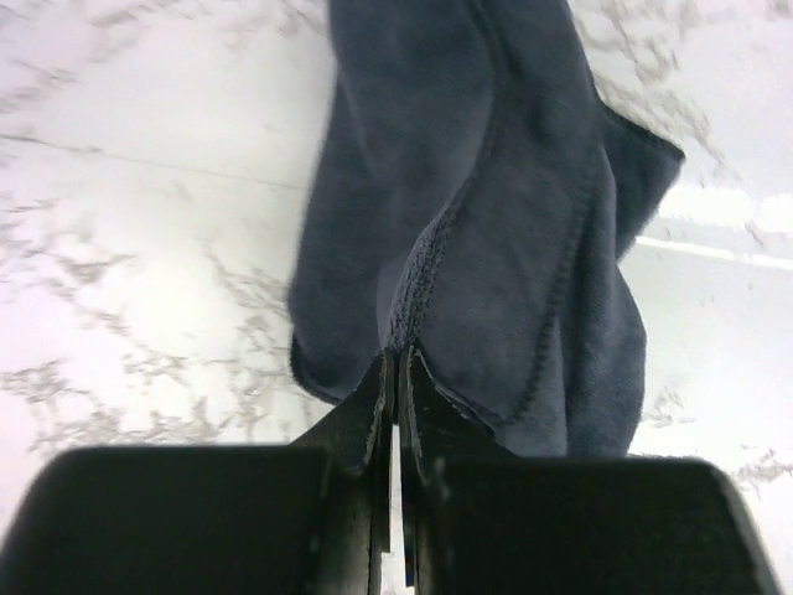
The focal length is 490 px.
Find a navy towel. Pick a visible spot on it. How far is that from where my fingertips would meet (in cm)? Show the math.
Where the fingertips would meet: at (397, 360), depth: about 14.9 cm
Navy towel: at (496, 223), depth: about 18.2 cm
Ahead = object depth - fingertip depth = 18.2 - 14.9 = 3.3 cm
Right of the fingertips: about 3.6 cm
Down from the fingertips: about -4.7 cm
Distance = sqrt(ahead^2 + right^2 + down^2) = sqrt(3.3^2 + 3.6^2 + (-4.7)^2) = 6.8 cm
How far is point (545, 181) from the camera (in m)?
0.184
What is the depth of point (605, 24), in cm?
22.6
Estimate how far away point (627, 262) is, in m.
0.228
